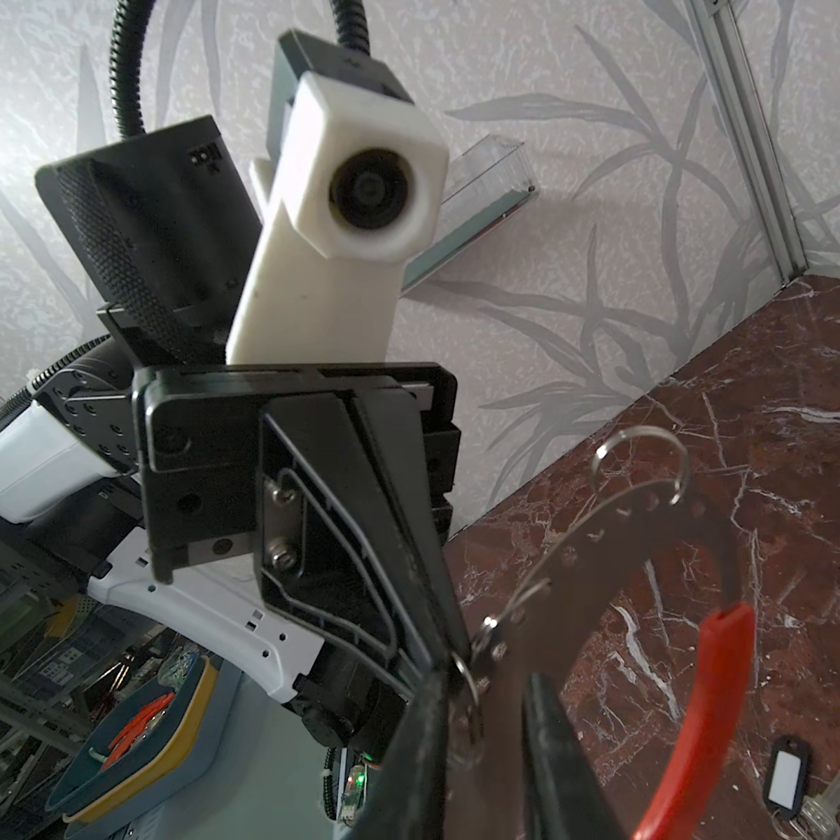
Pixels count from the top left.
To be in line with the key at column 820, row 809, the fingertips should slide 22 cm to the right.
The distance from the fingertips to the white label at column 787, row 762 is 35 cm.
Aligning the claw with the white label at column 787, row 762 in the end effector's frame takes 21 cm to the right and 24 cm down.
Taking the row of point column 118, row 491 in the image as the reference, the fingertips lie below it.
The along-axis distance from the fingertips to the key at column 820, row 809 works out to 10 cm.
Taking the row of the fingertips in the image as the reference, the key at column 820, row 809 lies below it.
